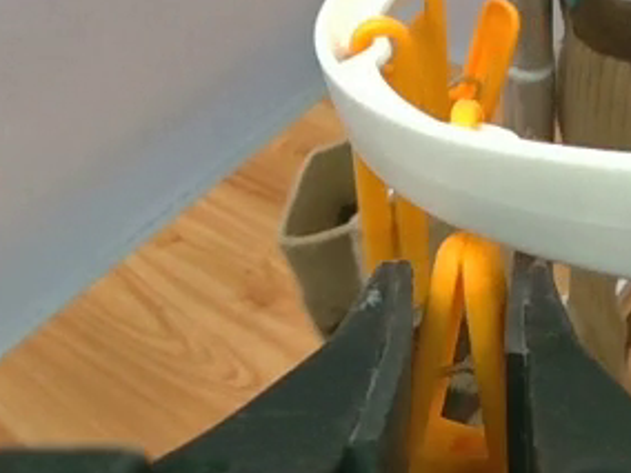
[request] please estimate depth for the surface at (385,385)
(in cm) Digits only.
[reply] 9.7
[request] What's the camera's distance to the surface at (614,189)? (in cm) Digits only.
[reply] 12.2
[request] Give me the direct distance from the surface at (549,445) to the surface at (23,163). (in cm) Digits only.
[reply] 65.6
